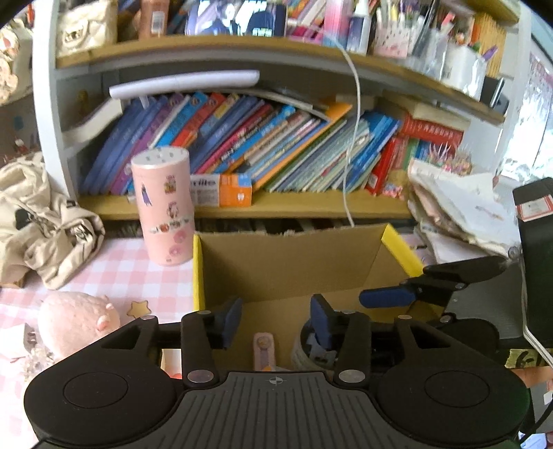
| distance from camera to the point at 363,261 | 34.3 cm |
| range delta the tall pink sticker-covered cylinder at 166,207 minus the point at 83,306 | 10.0 cm |
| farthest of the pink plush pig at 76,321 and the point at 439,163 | the point at 439,163 |
